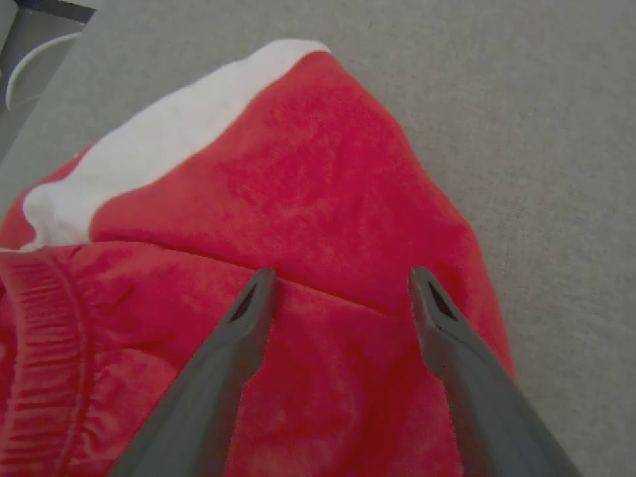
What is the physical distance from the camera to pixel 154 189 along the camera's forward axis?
0.131 metres

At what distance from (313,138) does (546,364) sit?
5.19 inches

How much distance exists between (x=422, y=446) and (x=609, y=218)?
13.2 cm

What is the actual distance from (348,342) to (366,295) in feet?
0.061

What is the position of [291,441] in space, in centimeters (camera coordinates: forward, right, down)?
(11.2, -0.9, 6.9)

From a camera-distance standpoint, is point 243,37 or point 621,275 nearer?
point 621,275

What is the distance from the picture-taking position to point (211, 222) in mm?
127

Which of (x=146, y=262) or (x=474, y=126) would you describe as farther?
(x=474, y=126)

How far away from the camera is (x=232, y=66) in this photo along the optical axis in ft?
0.487

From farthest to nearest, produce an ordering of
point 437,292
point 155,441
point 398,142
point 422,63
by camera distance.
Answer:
point 422,63 → point 398,142 → point 437,292 → point 155,441

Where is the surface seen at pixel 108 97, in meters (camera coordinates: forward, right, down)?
(0.173, -0.106, -0.072)

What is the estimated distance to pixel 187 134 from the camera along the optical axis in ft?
0.460

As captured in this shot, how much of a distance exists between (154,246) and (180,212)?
15mm

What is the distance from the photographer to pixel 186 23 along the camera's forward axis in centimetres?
18.7

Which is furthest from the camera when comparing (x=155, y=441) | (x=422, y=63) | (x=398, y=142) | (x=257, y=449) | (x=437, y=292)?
(x=422, y=63)

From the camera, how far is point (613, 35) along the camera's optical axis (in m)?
0.177

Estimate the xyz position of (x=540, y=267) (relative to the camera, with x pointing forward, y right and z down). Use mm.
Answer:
(130, 96, 13)

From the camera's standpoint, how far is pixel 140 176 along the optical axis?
13.6cm

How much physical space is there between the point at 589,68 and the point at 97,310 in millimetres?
264

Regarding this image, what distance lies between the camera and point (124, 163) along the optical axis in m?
0.139

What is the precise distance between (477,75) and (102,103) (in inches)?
7.63

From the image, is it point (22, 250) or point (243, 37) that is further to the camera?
point (243, 37)

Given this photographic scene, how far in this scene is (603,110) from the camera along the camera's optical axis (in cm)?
15.5
